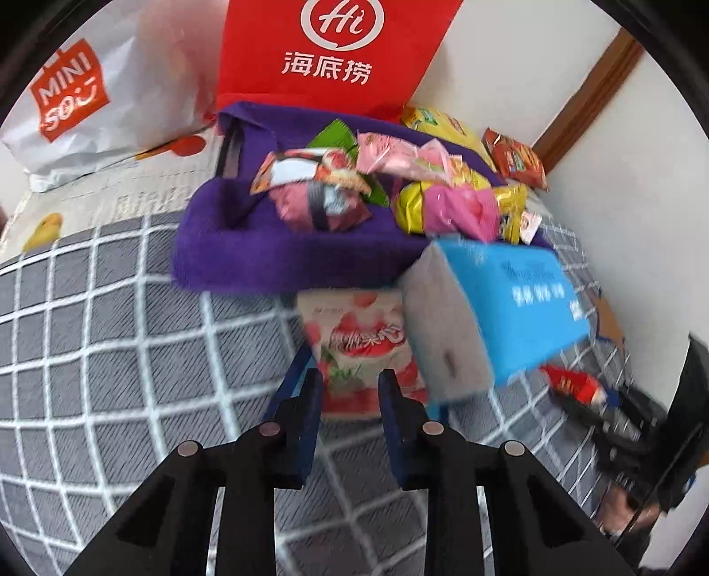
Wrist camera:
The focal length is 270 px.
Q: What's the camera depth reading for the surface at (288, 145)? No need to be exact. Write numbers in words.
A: Two hundred forty-one millimetres.
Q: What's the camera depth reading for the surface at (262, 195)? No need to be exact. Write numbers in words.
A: One hundred eighty-nine millimetres.
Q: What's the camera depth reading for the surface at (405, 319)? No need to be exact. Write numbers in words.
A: One hundred seventy-six millimetres.
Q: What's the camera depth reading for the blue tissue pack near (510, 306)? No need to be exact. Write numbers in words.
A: One hundred thirty-three millimetres.
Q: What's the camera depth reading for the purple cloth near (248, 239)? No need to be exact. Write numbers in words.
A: One hundred twenty-eight millimetres.
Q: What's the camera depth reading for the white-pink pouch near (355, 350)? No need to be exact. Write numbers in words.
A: One hundred fifty-one millimetres.
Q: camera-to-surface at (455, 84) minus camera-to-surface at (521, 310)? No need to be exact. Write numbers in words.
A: One hundred ninety-one millimetres.
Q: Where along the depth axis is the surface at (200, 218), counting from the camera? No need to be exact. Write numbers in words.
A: One hundred twenty-five millimetres.
